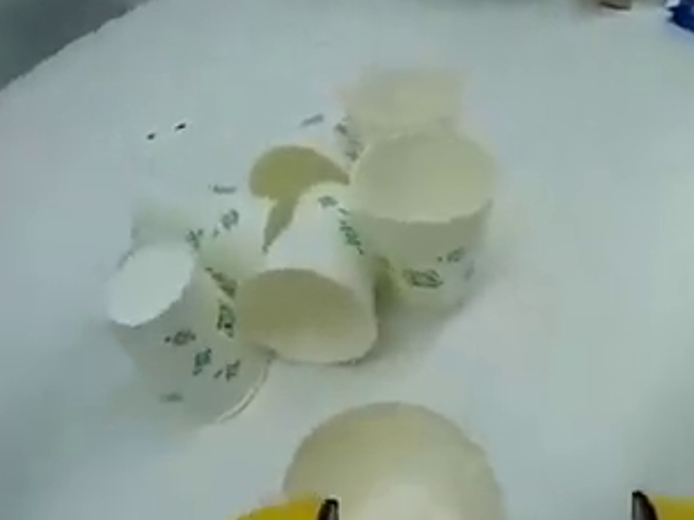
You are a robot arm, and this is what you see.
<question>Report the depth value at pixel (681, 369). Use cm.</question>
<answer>approx. 22.7cm</answer>
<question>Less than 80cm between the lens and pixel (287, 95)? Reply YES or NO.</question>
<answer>YES</answer>
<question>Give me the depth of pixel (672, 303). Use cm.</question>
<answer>approx. 25.6cm</answer>
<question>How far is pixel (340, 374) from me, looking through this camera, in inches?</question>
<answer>approx. 10.5in</answer>
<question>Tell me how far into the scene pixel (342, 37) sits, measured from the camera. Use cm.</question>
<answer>approx. 55.3cm</answer>
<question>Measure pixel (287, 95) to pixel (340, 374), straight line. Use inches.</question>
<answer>approx. 12.4in</answer>
